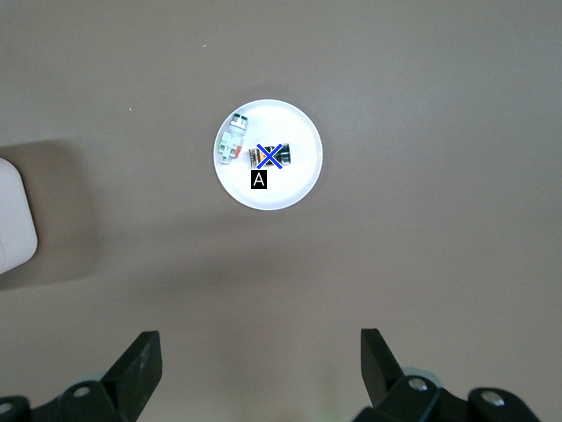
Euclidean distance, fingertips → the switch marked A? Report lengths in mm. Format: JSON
{"estimate_mm": 423}
